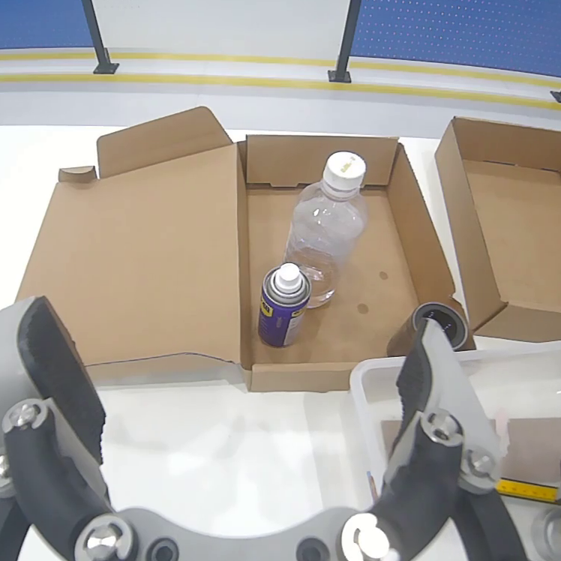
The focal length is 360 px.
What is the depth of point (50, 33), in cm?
211.5
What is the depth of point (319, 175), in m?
0.50
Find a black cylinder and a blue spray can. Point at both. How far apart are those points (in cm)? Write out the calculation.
Black cylinder: pixel (451, 320), depth ≈ 33.6 cm
Blue spray can: pixel (282, 301), depth ≈ 31.6 cm
Offset in the image plane ≈ 16.3 cm
Depth offset = 33.6 - 31.6 = 2.0 cm
Distance = √(offset in the image plane² + depth offset²) = √(16.3² + 2.0²) = 16.4 cm
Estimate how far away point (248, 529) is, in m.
0.31
